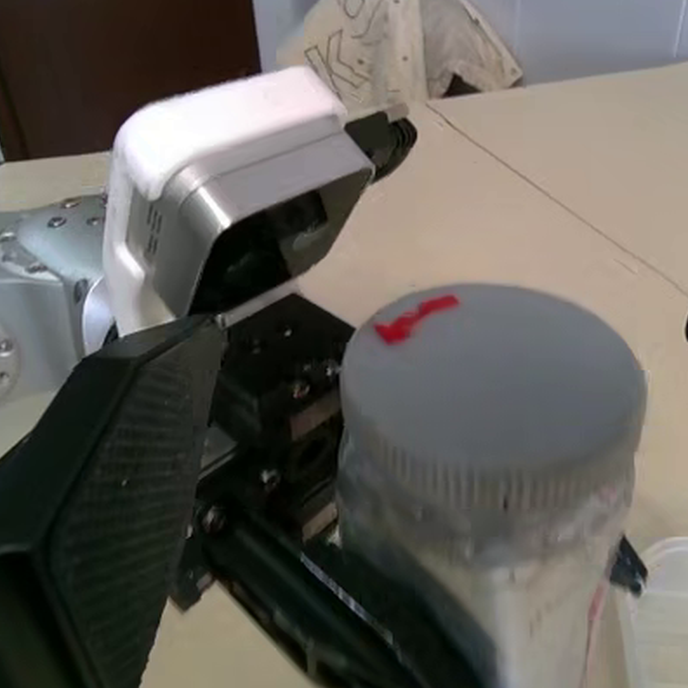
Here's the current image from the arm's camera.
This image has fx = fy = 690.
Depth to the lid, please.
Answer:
Estimated at 96 millimeters.
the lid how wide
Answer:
41 millimeters, roughly.
